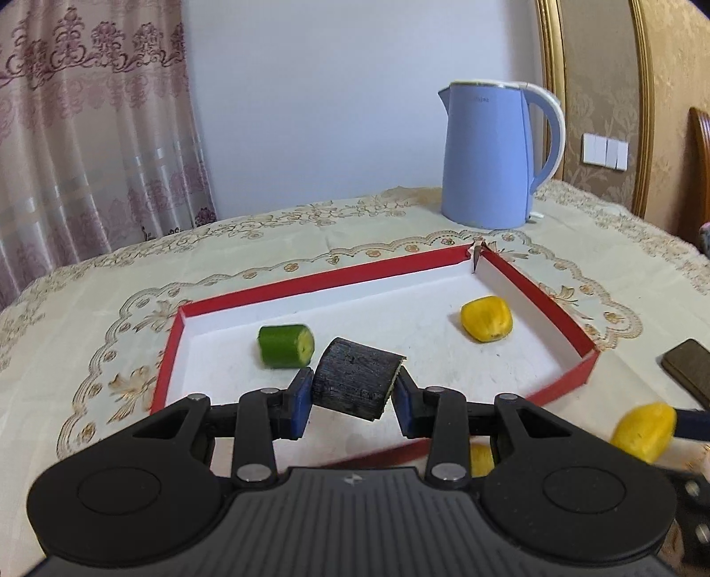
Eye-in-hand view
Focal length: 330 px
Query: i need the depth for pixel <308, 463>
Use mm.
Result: 183 millimetres
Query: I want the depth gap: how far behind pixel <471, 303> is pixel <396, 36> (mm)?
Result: 558 millimetres
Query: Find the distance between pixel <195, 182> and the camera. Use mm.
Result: 1182 millimetres
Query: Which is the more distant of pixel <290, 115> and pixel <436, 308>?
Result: Pixel <290, 115>
